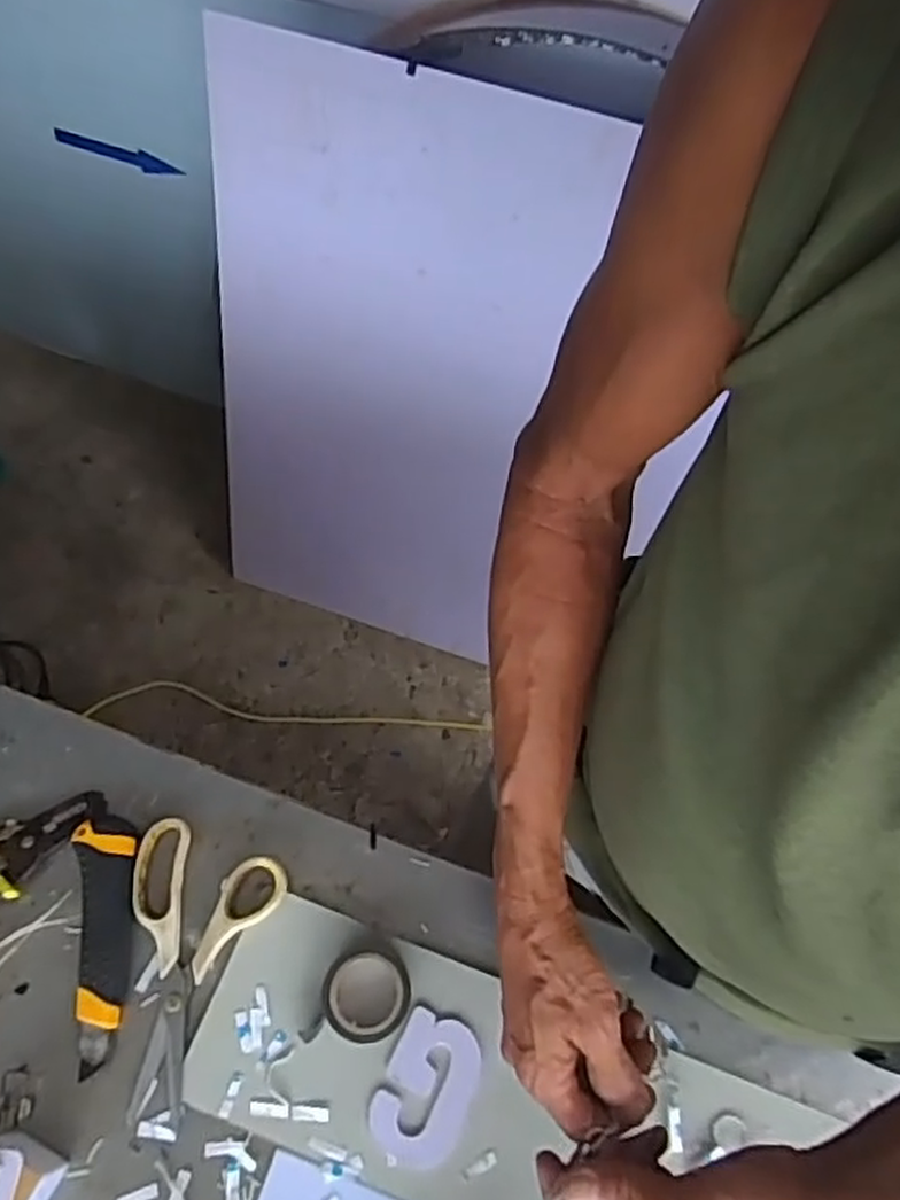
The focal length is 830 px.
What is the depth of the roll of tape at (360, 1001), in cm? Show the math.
Opposite edges: (367, 948), (367, 1043)
Actual size parallel to the image plane ≈ 6.4 cm
Size in pixels = 1043 − 948 = 95 px
Distance = focal length × actual size / size in pixels = 830 × 6.4 / 95 = 55.9 cm
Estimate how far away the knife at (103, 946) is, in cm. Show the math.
Opposite edges: (95, 815), (102, 1066)
Actual size parallel to the image plane ≈ 17.4 cm
Size in pixels = √((102 − 95)² + (1066 − 815)²) = 251 px
Distance = focal length × actual size / size in pixels = 830 × 17.4 / 251 = 57.5 cm
